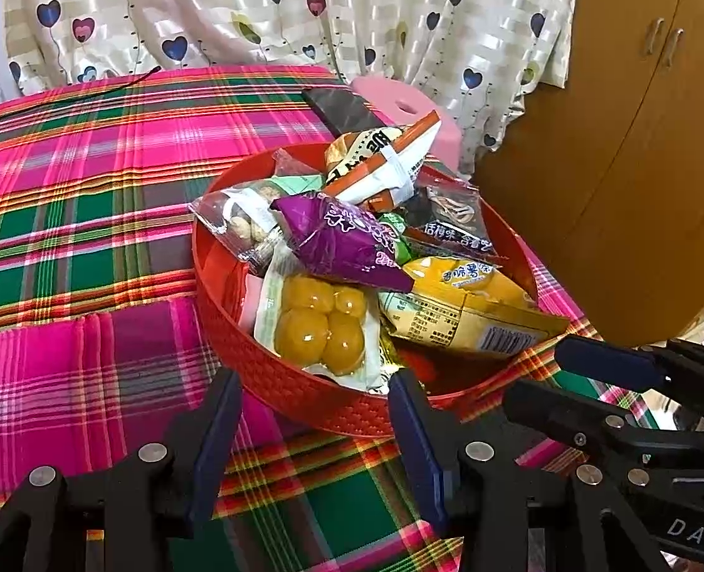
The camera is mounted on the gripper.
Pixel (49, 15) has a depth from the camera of 34 centimeters.
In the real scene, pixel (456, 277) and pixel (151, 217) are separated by 23 centimeters, point to point.
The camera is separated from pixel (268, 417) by 19 centimeters.
